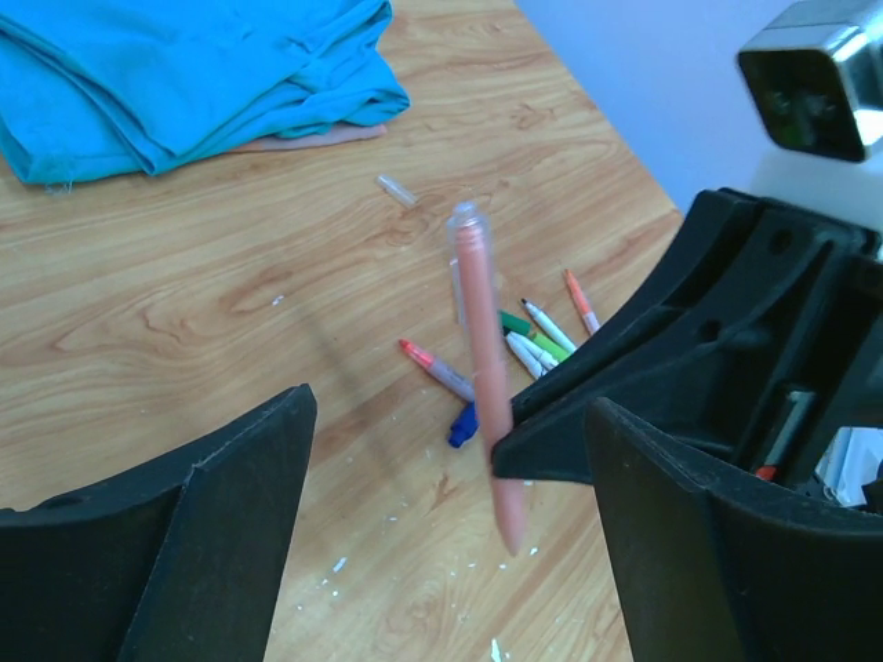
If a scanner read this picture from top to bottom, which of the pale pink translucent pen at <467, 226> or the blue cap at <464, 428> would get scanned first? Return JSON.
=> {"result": "the pale pink translucent pen"}
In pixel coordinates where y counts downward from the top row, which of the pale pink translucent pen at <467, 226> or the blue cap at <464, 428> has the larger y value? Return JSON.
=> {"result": "the blue cap"}
